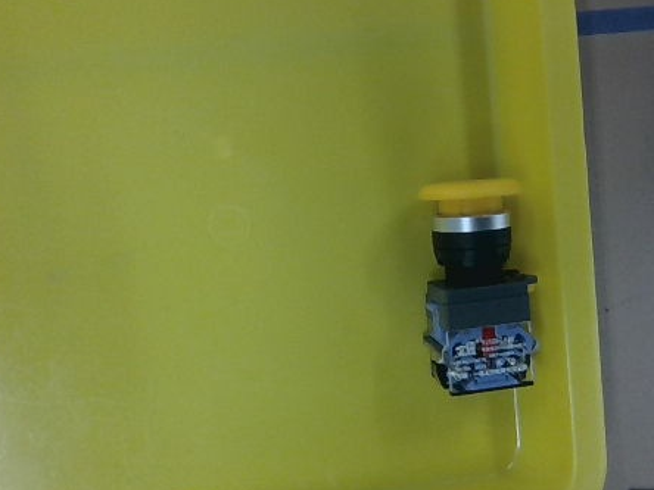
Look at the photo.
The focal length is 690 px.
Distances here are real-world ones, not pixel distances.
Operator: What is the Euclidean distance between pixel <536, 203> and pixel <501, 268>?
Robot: Roughly 0.028 m
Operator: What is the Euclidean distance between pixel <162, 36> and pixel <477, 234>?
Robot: Roughly 0.137 m
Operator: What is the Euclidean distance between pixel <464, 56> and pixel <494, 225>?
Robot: Roughly 0.072 m
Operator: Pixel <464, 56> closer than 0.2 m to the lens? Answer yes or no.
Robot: No
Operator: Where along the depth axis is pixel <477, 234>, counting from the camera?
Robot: Roughly 0.243 m
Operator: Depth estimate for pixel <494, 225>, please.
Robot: Roughly 0.243 m
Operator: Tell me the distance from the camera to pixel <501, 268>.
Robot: Roughly 0.248 m
